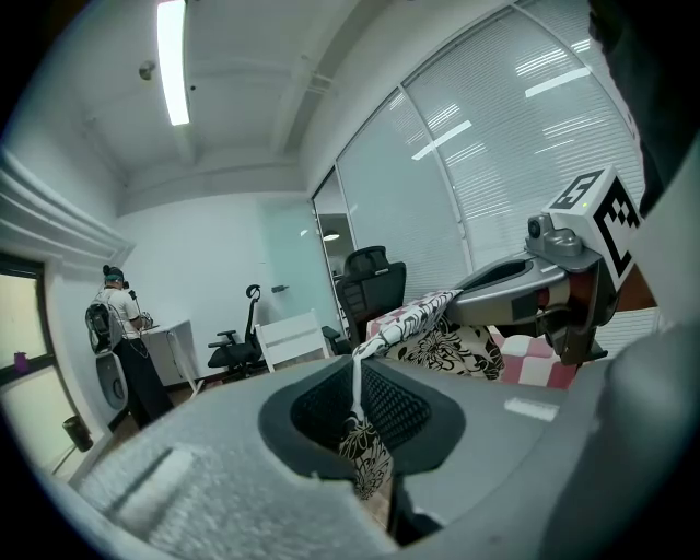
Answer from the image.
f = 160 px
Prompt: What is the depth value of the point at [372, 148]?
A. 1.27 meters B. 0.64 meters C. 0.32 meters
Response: A

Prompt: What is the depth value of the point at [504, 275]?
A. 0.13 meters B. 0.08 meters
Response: A

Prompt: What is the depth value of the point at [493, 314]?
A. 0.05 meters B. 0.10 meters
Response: B

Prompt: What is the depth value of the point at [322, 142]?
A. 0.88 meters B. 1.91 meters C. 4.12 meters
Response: B

